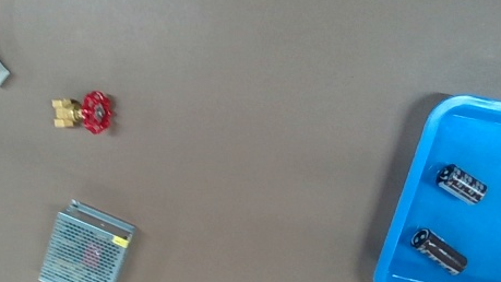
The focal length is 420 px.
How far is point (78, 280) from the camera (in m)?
0.576
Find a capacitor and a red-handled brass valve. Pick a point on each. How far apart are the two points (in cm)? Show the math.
Capacitor: at (426, 239), depth ≈ 50.8 cm
Red-handled brass valve: at (95, 113), depth ≈ 50.9 cm
Offset across the image ≈ 42.7 cm
Depth offset = 50.9 − 50.8 = 0.1 cm
Straight-line distance = √(offset across the image² + depth offset²) = √(42.7² + 0.1²) = 42.7 cm
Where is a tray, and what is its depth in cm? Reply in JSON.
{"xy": [491, 138], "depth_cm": 49.4}
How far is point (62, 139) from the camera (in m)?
0.565
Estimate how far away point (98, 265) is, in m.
0.565
